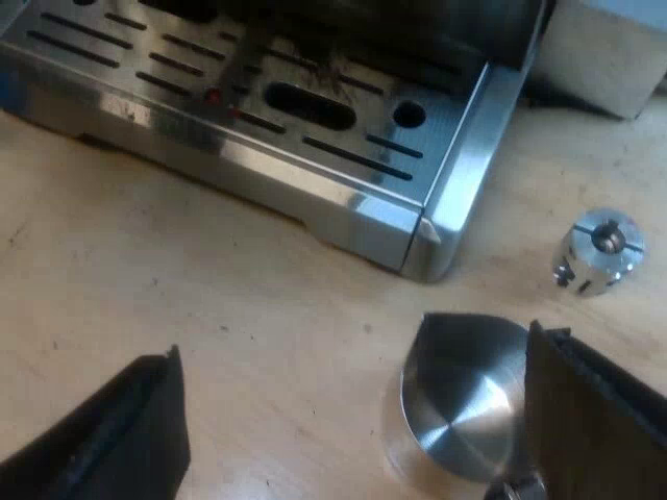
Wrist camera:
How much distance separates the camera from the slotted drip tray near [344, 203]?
35.6cm.
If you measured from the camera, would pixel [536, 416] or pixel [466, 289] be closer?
Pixel [536, 416].
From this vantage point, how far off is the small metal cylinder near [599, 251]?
36.3cm.
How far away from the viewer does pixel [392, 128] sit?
37.1cm.
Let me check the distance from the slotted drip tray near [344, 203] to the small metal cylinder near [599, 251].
14.7cm.
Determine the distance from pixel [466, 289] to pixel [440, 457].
10.3cm.
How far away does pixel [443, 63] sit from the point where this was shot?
38.8cm.
